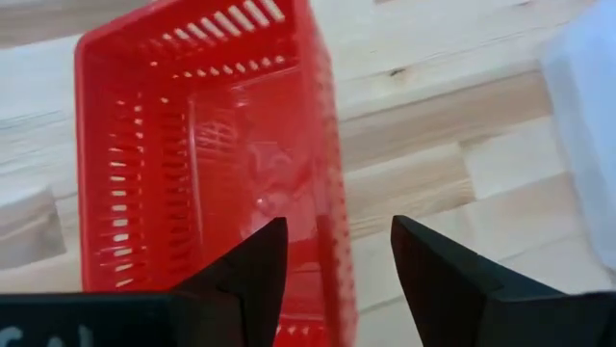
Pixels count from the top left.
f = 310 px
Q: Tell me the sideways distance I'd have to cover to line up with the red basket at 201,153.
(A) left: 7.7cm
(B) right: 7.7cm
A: (A)
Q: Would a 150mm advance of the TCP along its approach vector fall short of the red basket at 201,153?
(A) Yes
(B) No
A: (B)
